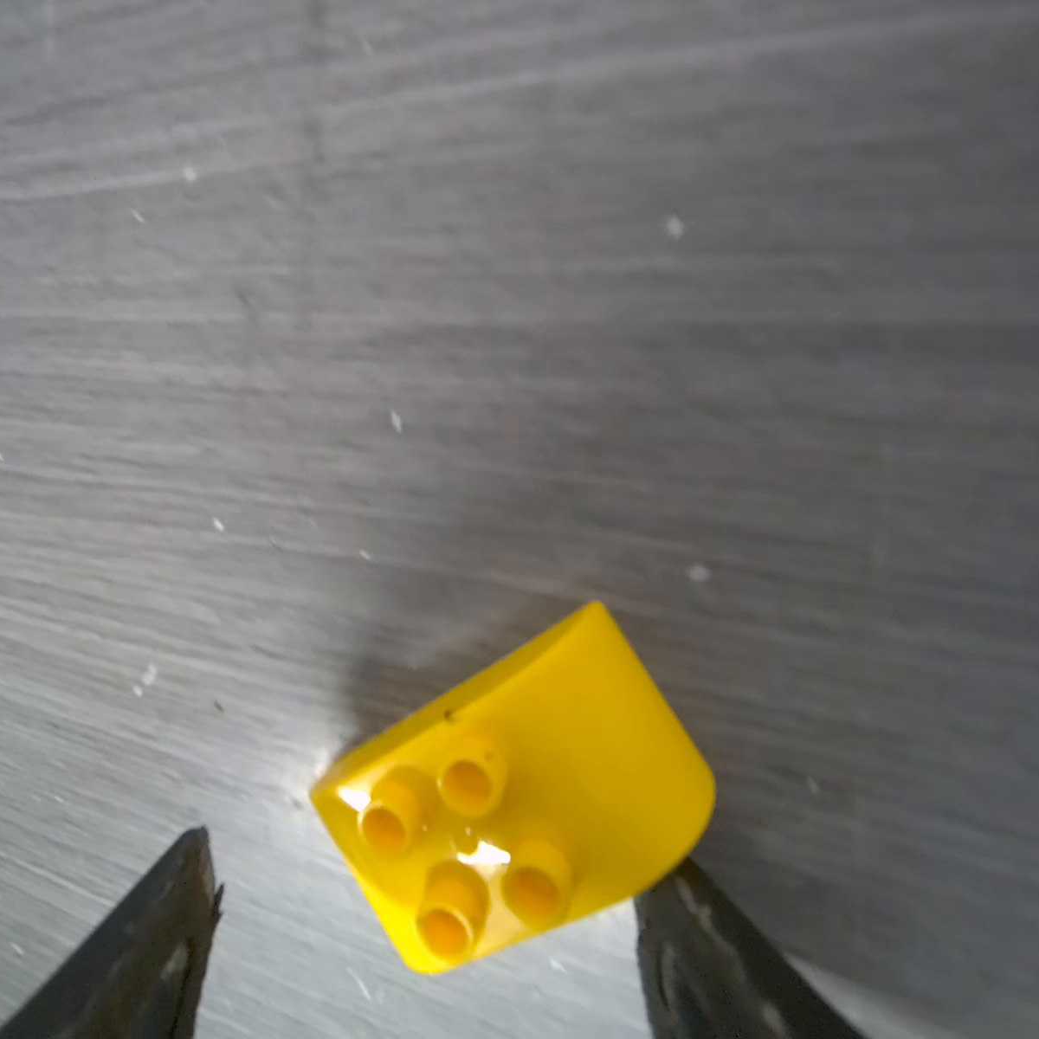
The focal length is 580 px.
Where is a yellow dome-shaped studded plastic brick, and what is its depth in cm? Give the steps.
Pixel: (518, 809)
Edges: (369, 901), (672, 712)
Size in the image = √((672 − 369)² + (901 − 712)²) = 357 px
True size ≈ 5.4 cm
Distance = focal length × true size ÷ size in the image = 580 × 5.4 ÷ 357 = 8.8 cm
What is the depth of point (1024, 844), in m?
0.08
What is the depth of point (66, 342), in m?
0.13
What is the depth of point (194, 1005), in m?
0.09
